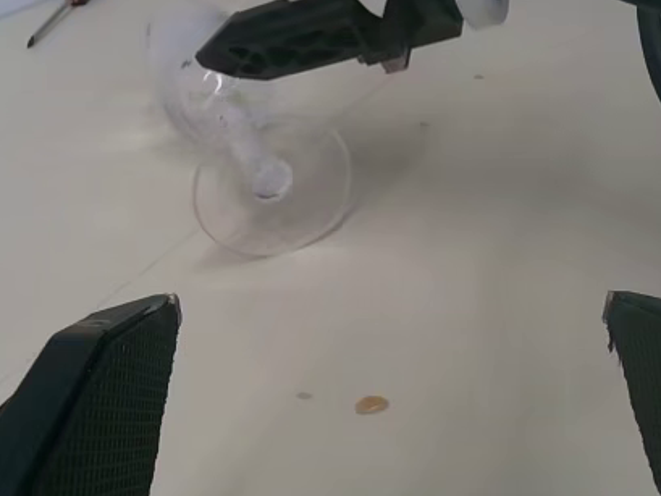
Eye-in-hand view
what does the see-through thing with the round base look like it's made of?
clear glass or plastic
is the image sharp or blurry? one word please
blurry
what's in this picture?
a clear wine-glass-like object lies on its side on a pale, stained surface, with black gripper parts around the edges and a screwdriver-like tool in the top left corner.
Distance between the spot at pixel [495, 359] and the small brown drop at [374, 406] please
It's about 1.8in.
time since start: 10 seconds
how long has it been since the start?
it's been 10 seconds since the start.
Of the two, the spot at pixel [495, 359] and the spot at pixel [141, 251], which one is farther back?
Probably the spot at pixel [141, 251].
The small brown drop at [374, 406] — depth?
Estimated at 8.4in.
